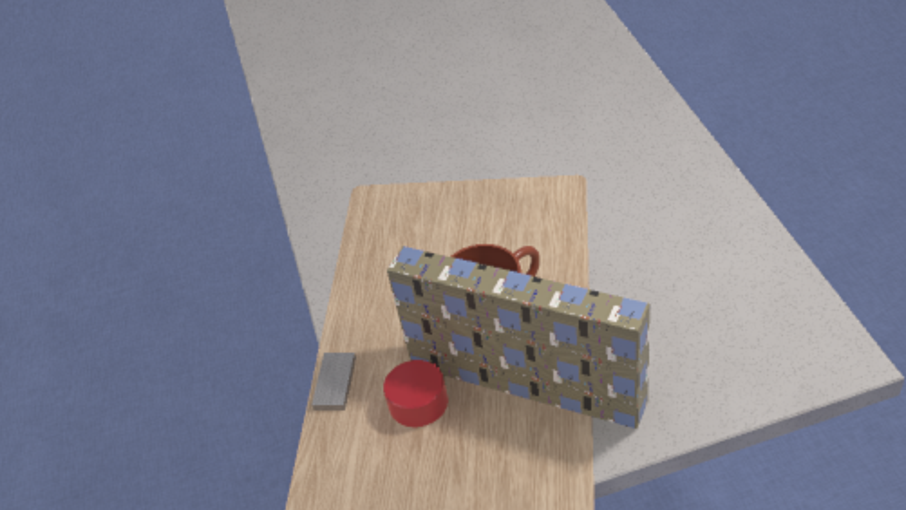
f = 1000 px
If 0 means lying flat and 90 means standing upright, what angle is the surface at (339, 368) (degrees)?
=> 1
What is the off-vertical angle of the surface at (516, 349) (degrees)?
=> 0
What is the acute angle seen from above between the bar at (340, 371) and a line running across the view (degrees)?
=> 84
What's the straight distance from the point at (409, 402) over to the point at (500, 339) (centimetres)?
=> 10.7
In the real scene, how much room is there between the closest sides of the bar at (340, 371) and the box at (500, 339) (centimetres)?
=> 6.0
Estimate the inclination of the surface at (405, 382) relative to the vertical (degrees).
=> 90
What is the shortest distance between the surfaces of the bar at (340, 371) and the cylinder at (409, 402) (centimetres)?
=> 4.3
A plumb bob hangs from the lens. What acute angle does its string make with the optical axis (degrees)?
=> 46
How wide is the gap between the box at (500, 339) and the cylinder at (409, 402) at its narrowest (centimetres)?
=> 1.0
